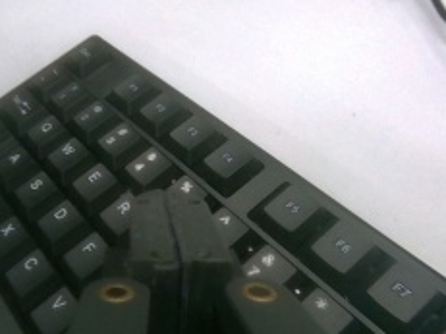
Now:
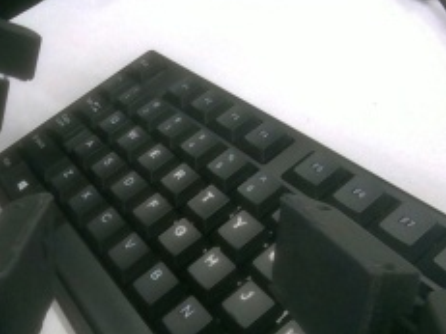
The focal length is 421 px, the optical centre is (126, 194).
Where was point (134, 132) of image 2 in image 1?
[69, 145]
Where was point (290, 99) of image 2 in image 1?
[257, 104]
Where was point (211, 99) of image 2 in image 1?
[164, 105]
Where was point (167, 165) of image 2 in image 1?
[108, 193]
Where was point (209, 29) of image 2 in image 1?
[165, 10]
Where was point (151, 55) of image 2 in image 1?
[94, 42]
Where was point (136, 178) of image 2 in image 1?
[69, 210]
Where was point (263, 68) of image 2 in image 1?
[226, 62]
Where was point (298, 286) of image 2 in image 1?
on the gripper
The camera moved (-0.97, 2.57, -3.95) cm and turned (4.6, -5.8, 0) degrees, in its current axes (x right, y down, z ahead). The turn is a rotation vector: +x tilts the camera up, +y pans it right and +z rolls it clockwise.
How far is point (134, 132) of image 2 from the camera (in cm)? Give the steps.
In image 1: (69, 145)
Lens distortion: small
With the camera's turn undone = (69, 145) rotated by (-4.6, 5.8, 0) degrees = (112, 179)
Shift in y = 179 - 132 = 47 px
Pixels from centre = 179 - 194 = -15 px
Depth = (focal length × move down - pixels from centre × move ahead) / shift = (421 × 2.57 - (-15) × (-3.95)) / 47 = (1081.97 - 59.25) / 47 = 1022.72 / 47 = 21.8 cm
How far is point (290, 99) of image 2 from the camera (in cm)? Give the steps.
In image 1: (257, 104)
Lens distortion: small
With the camera's turn undone = (257, 104) rotated by (-4.6, 5.8, 0) degrees = (303, 136)
Shift in y = 136 - 99 = 37 px
Pixels from centre = 136 - 194 = -58 px
Depth = (focal length × move down - pixels from centre × move ahead) / shift = (421 × 2.57 - (-58) × (-3.95)) / 37 = (1081.97 - 229.1) / 37 = 852.87 / 37 = 23.1 cm
